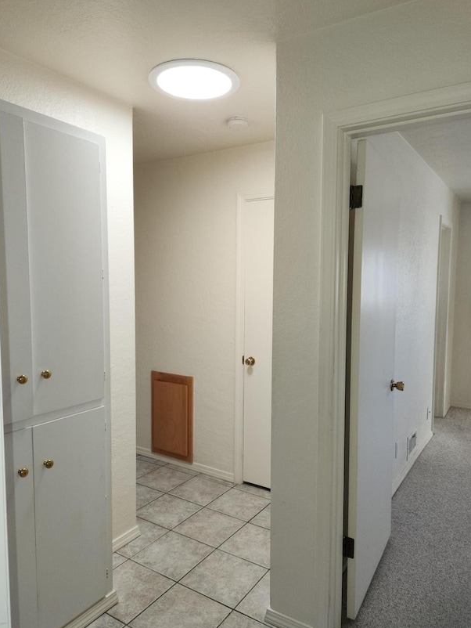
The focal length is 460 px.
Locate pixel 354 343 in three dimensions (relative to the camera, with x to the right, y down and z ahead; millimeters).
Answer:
(483, 119, 1845)

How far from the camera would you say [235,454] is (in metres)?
3.37

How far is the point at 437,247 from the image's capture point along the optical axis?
442 cm

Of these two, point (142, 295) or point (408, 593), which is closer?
point (408, 593)

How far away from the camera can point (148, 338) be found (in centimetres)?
384

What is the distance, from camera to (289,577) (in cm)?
189

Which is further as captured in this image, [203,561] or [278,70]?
[203,561]

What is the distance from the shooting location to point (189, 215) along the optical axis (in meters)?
3.53

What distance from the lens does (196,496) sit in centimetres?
314

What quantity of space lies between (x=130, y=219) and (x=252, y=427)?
1712mm

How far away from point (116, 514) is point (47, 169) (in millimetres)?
1801

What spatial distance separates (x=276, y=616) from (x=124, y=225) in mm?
1996

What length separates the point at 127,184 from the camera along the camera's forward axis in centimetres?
247

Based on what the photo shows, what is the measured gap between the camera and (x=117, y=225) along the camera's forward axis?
7.96 ft

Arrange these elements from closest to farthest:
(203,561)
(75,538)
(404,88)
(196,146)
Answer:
1. (404,88)
2. (75,538)
3. (203,561)
4. (196,146)

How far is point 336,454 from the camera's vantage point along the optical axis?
5.87ft

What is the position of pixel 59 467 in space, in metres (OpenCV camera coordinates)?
(-0.71, 0.62, 1.82)

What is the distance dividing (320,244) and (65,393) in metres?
1.18

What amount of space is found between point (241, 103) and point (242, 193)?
872mm

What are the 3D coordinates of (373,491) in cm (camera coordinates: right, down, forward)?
(66, 84, 215)

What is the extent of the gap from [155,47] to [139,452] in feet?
10.2

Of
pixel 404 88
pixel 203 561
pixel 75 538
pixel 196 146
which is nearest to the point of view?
pixel 404 88
